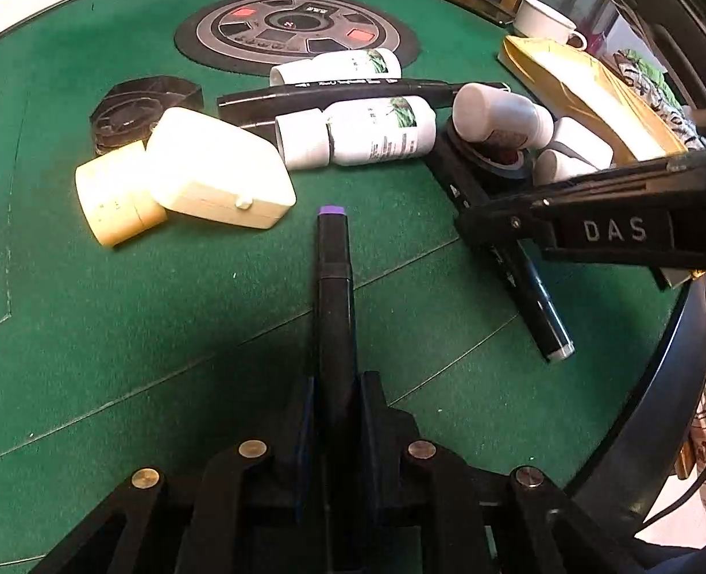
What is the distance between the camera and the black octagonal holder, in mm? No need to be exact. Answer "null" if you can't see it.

146 mm

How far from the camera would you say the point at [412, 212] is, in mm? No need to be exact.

177 mm

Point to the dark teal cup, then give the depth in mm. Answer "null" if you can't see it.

null

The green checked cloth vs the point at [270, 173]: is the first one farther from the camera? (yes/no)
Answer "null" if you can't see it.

null

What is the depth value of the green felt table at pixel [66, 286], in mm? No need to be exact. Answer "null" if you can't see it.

125 mm

